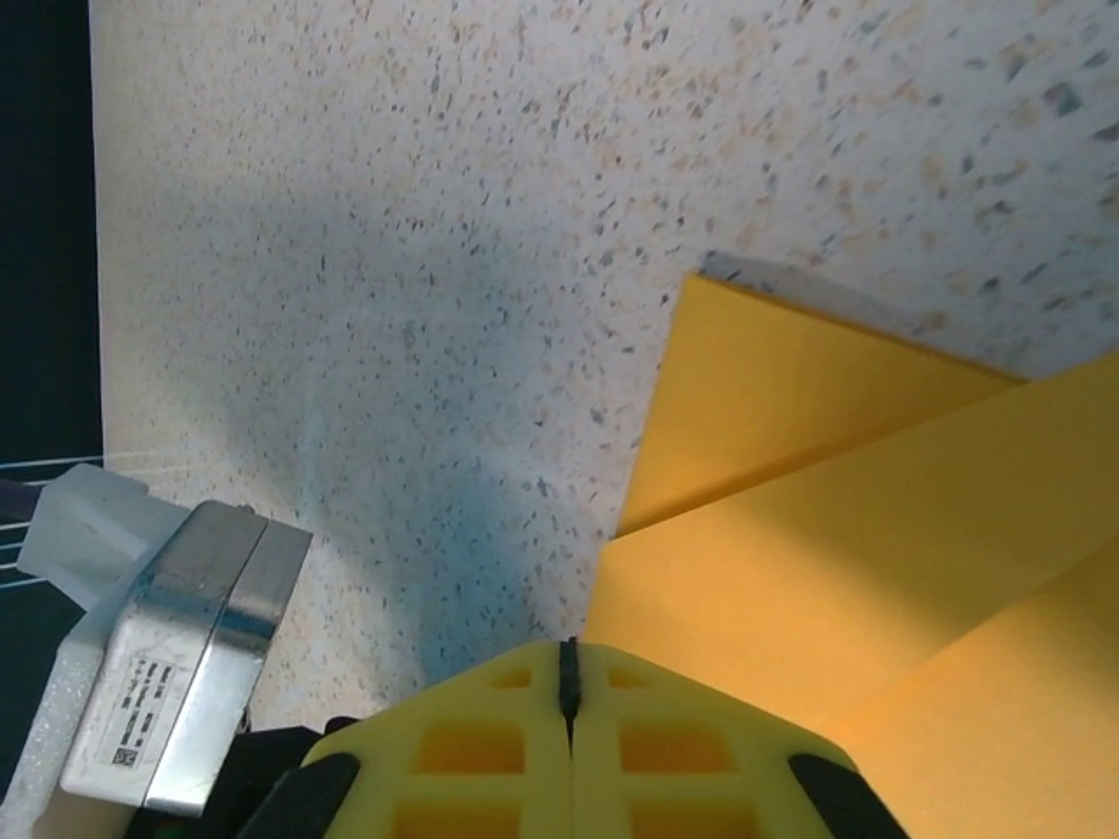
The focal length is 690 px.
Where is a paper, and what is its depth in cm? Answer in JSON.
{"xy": [822, 507], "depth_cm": 11.8}
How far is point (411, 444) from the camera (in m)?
0.216
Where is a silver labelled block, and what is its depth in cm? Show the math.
Pixel: (177, 656)
Edge pixels: (112, 634), (253, 686)
Size in the image = √((253 − 112)² + (686 − 634)²) = 150 px
Real size ≈ 2.4 cm
Distance = focal length × real size / size in the image = 690 × 2.4 / 150 = 11.0 cm
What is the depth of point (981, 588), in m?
0.101
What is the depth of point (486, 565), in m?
0.193
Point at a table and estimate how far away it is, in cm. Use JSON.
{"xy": [439, 263], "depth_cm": 19.8}
